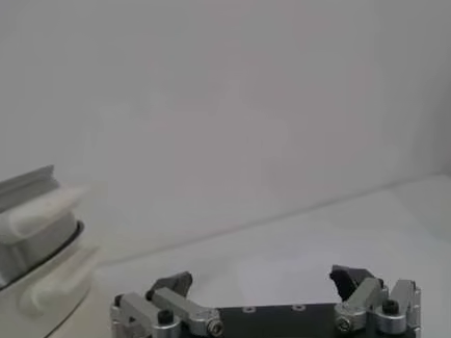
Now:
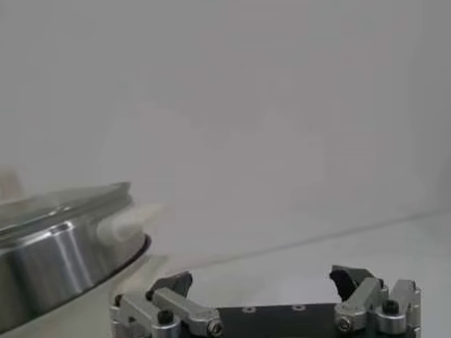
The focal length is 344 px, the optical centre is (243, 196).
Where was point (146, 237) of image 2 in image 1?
[77, 223]
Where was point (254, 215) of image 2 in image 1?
[220, 190]
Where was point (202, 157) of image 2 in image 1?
[160, 129]
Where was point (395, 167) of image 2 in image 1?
[368, 131]
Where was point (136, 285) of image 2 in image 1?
[61, 279]
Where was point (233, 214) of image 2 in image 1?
[198, 190]
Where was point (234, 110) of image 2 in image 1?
[191, 76]
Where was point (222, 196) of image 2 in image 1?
[186, 170]
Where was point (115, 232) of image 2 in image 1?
[27, 221]
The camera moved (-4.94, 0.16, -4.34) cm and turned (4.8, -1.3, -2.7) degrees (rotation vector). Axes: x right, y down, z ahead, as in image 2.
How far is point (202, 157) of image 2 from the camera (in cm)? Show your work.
In image 1: (160, 129)
Lens distortion: small
With the camera's turn undone = (160, 129) rotated by (-4.8, 1.3, 2.7) degrees = (172, 155)
Parallax in x = 172 − 202 = -30 px
Pixels from centre = 172 − 243 = -71 px
Depth = (focal length × move right − pixels from centre × move ahead) / parallax = (344 × (-4.94) − (-71) × (-4.34)) / (-30) = (-1699.36 − 308.14) / (-30) = -2007.5 / (-30) = 66.9 cm
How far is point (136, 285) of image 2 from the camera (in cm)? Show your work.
In image 1: (61, 279)
Lens distortion: small
With the camera's turn undone = (61, 279) rotated by (-4.8, 1.3, 2.7) degrees = (62, 300)
Parallax in x = 62 − 136 = -74 px
Pixels from centre = 62 − 243 = -181 px
Depth = (focal length × move right − pixels from centre × move ahead) / parallax = (344 × (-4.94) − (-181) × (-4.34)) / (-74) = (-1699.36 − 785.54) / (-74) = -2484.9 / (-74) = 33.6 cm
